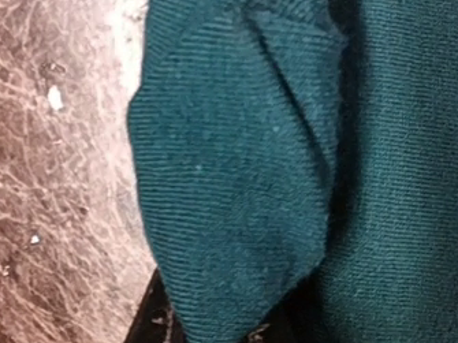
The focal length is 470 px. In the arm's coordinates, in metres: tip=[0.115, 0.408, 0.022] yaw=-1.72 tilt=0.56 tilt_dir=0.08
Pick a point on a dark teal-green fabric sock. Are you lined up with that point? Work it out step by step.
Dark teal-green fabric sock: at (402, 151)
Going straight down, the gripper lands at: (211, 290)
Offset right in the image: about 0.035 m
Offset up in the image: about 0.024 m
Image right, in the arm's axes = (cos(yaw), sin(yaw)) = (cos(-1.72), sin(-1.72)) = (-0.149, -0.989)
Image up, in the arm's axes = (-sin(yaw), cos(yaw)) = (0.989, -0.149)
Move = offset right * image right + offset up * image up = 0.035 * (-0.149, -0.989) + 0.024 * (0.989, -0.149) = (0.019, -0.038) m
New position = tip + move = (0.115, 0.408) + (0.019, -0.038) = (0.134, 0.370) m
Distance to move = sqrt(0.019^2 + (-0.038)^2) = 0.042 m
Lined up (within 0.02 m)? 0.042 >= 0.02, so no
